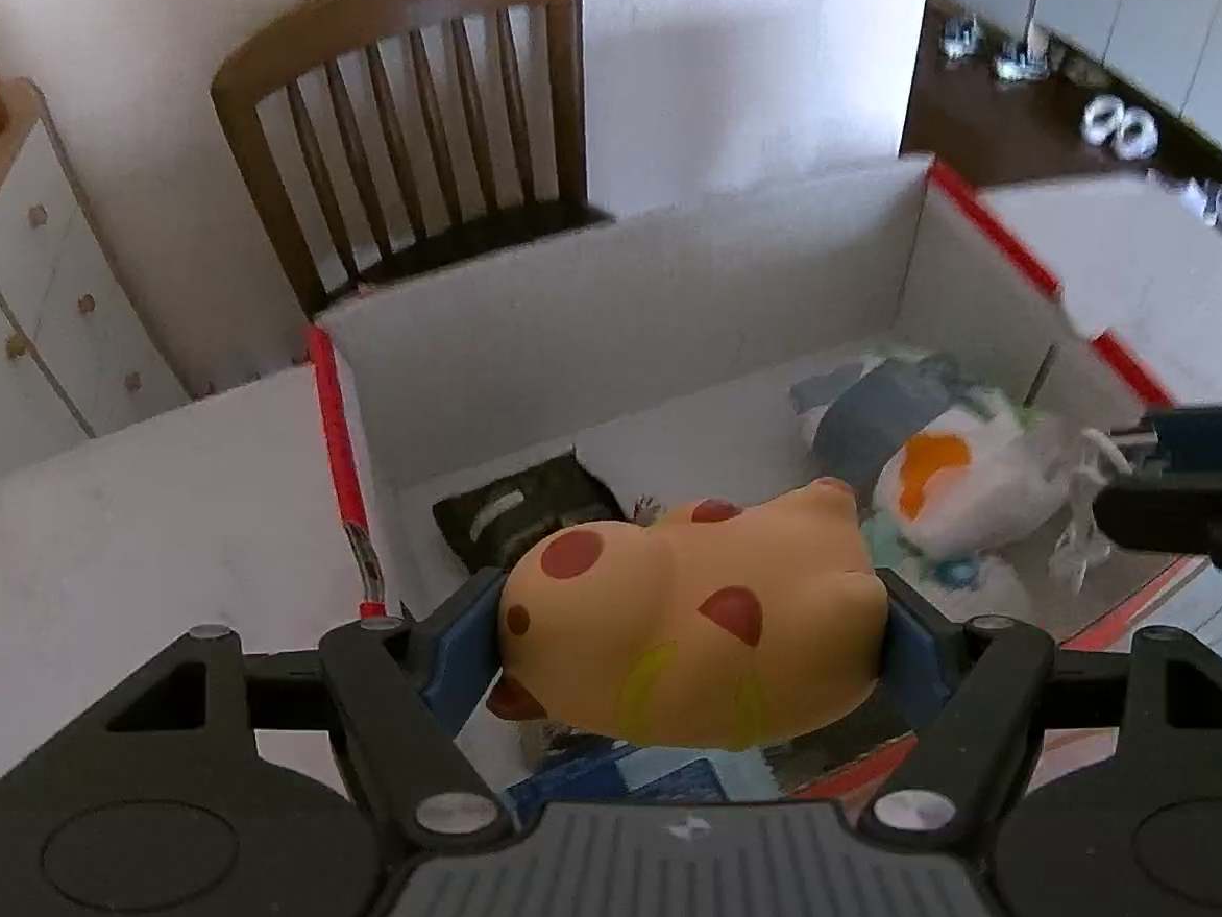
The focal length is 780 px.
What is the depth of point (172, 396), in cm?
95.9
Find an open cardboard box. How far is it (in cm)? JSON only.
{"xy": [633, 286], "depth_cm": 31.7}
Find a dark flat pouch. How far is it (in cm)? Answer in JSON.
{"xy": [529, 510], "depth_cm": 30.0}
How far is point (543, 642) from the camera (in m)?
0.123
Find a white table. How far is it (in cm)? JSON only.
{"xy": [70, 536], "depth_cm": 31.4}
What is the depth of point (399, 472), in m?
0.330
